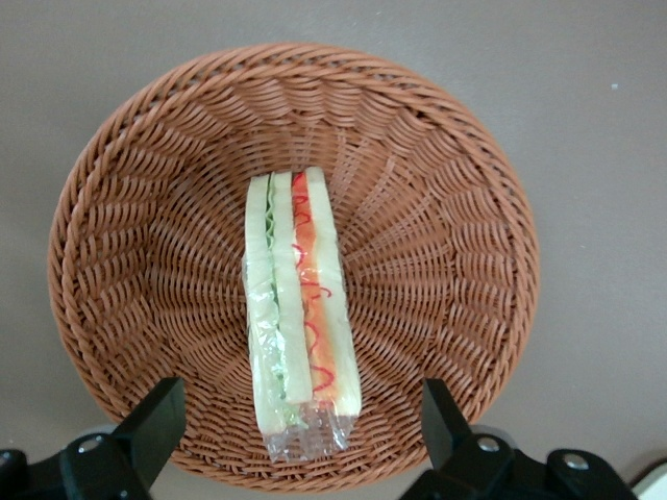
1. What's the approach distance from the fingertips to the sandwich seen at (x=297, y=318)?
3.7 cm.
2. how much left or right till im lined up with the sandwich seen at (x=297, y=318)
Should be 0.7 cm to the left.
